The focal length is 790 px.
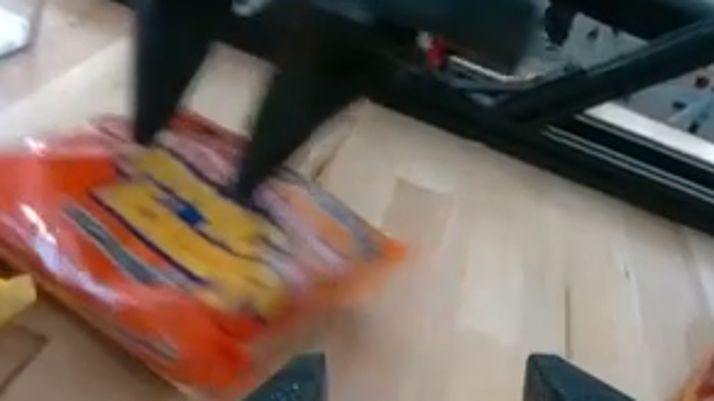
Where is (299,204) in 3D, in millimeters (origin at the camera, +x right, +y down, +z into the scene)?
(-22, 2, 299)

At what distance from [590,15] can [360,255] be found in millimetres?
646

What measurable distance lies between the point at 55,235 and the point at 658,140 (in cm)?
44.6

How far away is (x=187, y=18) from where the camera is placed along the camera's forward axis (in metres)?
0.30

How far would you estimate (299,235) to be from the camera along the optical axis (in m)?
0.28

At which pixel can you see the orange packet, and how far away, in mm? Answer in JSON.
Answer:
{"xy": [179, 243], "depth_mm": 258}

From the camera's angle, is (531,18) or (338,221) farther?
(338,221)

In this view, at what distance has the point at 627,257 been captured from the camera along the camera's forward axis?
428 millimetres

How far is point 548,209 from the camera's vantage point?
17.70 inches

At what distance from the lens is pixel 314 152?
16.28 inches

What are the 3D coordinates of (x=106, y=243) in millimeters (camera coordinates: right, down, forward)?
(-78, 14, 247)

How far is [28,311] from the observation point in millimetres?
258

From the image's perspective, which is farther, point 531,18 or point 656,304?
point 656,304

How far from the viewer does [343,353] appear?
290mm

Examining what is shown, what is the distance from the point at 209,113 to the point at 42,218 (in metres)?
0.17

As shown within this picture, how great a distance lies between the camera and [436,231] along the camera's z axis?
38.8cm

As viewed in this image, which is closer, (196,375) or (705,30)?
(196,375)

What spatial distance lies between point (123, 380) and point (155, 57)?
117 mm
